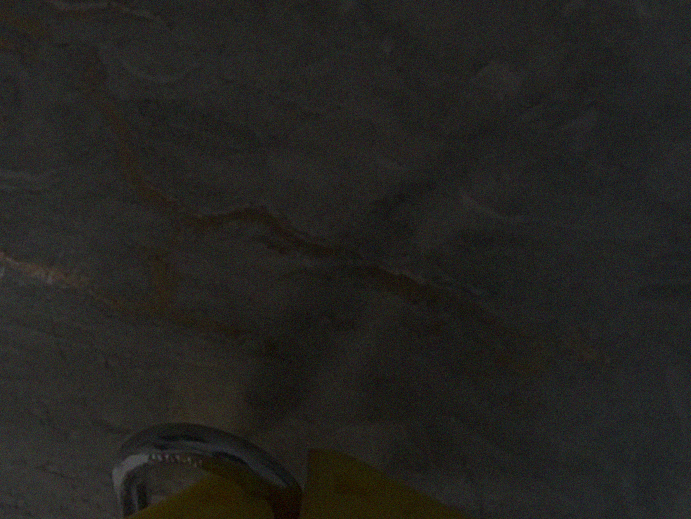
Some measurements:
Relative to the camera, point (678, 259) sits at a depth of 91 millimeters.
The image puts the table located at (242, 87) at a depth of 77 millimeters.
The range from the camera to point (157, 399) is 93 millimeters.
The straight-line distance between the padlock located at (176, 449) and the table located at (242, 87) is 47 millimeters.
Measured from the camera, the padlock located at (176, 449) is 87 millimeters away.
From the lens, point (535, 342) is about 95 millimeters away.
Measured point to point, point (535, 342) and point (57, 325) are 65 millimeters apart.
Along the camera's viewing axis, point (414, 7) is 75 millimeters out.
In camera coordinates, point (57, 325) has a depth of 87 millimeters.
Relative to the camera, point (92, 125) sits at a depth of 77 millimeters.
